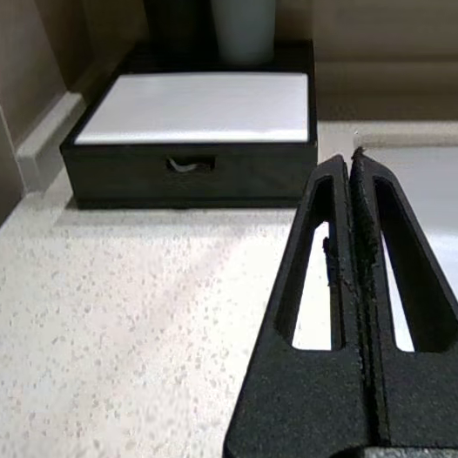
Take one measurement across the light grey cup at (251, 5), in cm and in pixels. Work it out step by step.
True size ≈ 6.5 cm
Endpoints: (212, 9), (275, 3)
Apparent size = √((275 − 212)² + (9 − 3)²) = 63 px
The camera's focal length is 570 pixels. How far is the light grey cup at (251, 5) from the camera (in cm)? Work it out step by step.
Distance from the camera = focal length × true size / apparent size = 570 × 6.5 / 63 = 58.8 cm
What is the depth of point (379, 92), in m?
0.703
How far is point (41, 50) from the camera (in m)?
0.558
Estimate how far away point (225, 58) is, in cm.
61.1
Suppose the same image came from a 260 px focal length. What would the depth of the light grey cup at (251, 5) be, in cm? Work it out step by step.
Distance from the camera = focal length × true size / apparent size = 260 × 6.5 / 63 = 26.8 cm
